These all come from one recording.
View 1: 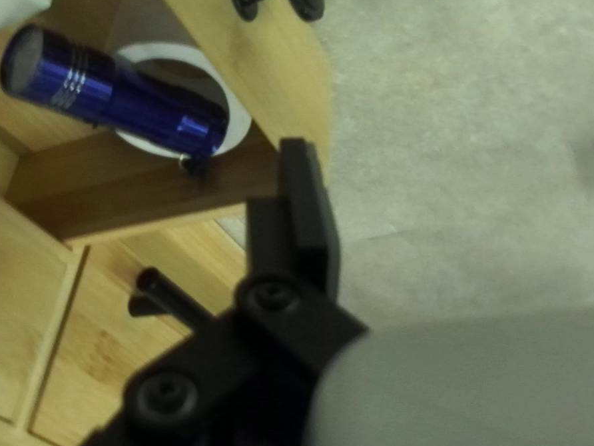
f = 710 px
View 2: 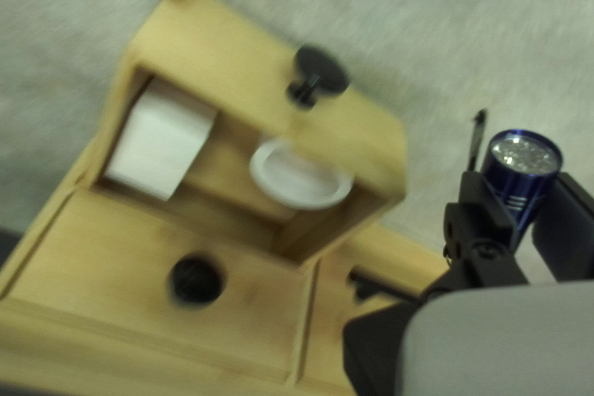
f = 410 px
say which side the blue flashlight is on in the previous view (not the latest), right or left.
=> left
